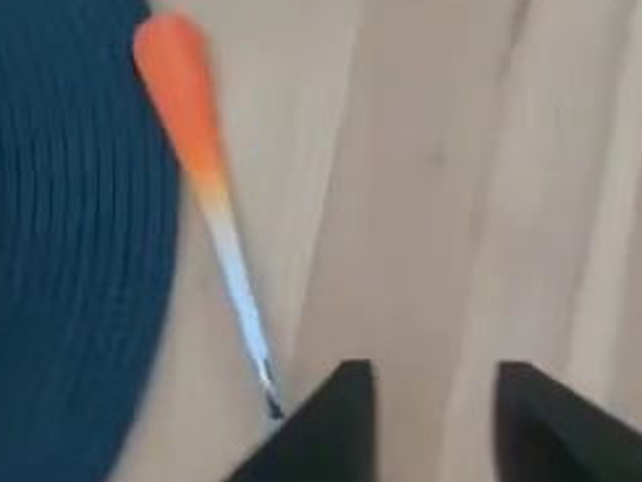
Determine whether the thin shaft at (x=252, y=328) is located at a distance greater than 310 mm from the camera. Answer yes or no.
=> No
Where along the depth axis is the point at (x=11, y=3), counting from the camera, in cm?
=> 25.0
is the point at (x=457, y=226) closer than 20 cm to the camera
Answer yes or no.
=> No
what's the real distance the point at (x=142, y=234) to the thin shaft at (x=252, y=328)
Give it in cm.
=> 4.1
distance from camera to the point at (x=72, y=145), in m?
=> 0.245
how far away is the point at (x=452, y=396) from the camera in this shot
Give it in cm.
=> 23.6
